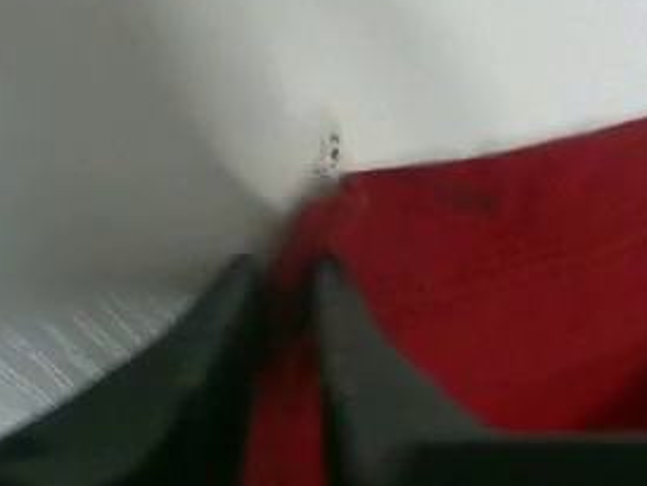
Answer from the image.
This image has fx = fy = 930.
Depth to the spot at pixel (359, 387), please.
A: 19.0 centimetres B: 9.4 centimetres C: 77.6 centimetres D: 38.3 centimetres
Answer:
B
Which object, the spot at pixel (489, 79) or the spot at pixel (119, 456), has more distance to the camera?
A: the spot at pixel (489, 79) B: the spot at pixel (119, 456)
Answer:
A
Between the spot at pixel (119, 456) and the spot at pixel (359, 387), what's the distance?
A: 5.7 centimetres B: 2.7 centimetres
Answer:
B
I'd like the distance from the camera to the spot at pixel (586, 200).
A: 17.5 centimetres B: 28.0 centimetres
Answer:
A
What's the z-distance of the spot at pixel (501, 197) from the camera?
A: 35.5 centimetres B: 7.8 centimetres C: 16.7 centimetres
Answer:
C
